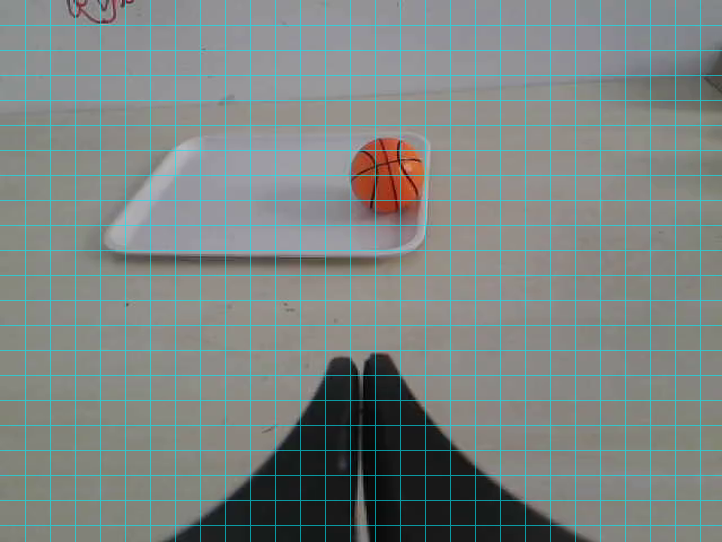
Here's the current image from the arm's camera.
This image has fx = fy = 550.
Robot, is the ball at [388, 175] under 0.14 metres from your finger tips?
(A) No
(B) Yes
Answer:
A
